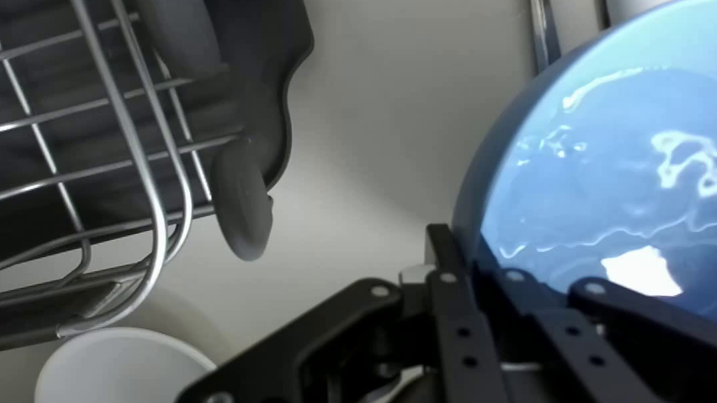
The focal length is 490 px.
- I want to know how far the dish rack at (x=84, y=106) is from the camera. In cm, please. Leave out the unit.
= 24.1
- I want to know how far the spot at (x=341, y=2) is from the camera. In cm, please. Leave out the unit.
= 25.2
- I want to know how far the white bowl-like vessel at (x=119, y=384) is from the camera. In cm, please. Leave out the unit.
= 32.2
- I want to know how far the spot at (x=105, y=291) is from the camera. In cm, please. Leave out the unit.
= 21.2
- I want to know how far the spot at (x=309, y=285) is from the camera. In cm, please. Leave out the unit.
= 30.4
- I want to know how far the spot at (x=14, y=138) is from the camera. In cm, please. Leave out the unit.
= 25.0
